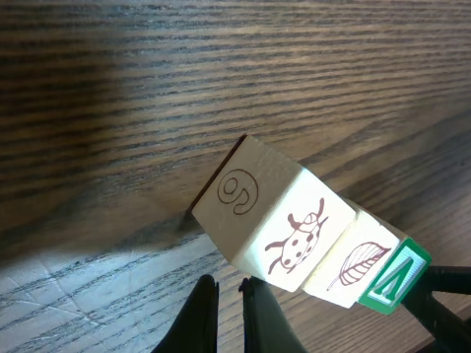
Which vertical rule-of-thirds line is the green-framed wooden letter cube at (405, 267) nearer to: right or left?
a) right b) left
a
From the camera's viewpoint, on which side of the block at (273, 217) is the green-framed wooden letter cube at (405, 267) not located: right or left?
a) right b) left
b
